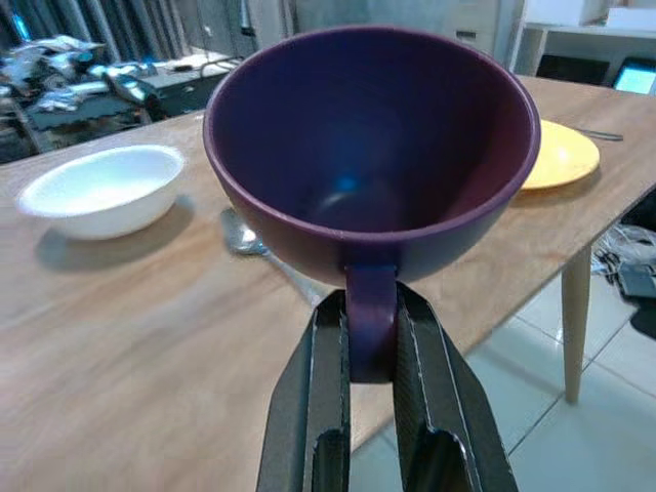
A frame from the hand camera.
Measured from the camera, the spot at pixel (x=608, y=192) is 15.0 in away.
The distance of the spot at pixel (x=442, y=45) from the spot at pixel (x=533, y=223) is about 10.3 in.
In terms of distance to the camera, between the spot at pixel (x=557, y=408) and the spot at pixel (x=533, y=223) the larger belongs to the spot at pixel (x=557, y=408).
